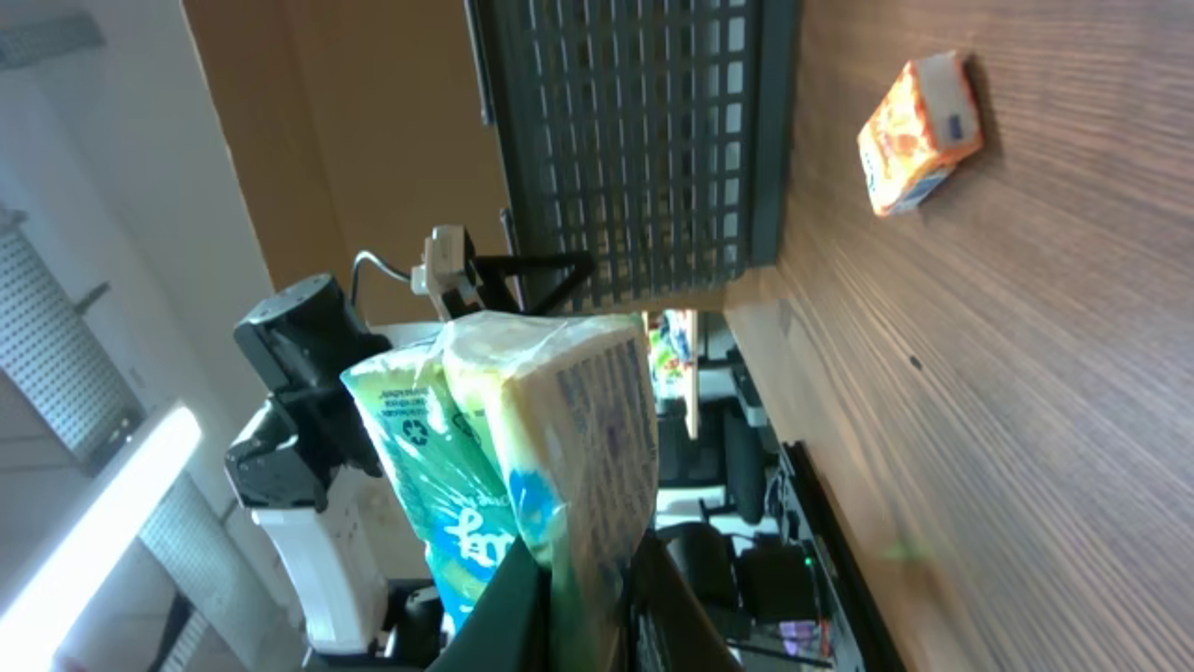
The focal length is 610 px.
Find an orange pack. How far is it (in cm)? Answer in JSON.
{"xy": [922, 133], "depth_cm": 28.4}
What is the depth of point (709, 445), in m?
2.77
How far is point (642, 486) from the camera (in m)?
0.09
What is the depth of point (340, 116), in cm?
83.5
